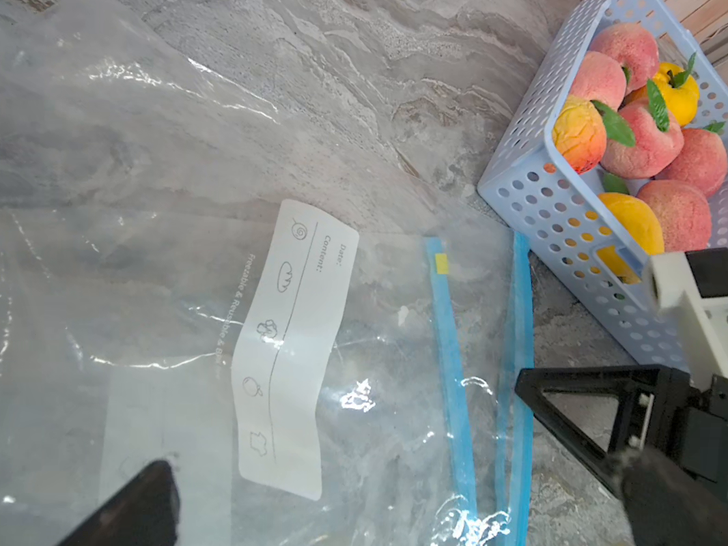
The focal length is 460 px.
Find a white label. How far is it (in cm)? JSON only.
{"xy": [295, 312], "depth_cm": 25.3}
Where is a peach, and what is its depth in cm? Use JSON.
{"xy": [682, 210], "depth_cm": 40.6}
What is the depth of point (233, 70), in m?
0.282
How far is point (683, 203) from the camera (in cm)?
40.9
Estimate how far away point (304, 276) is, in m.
0.263
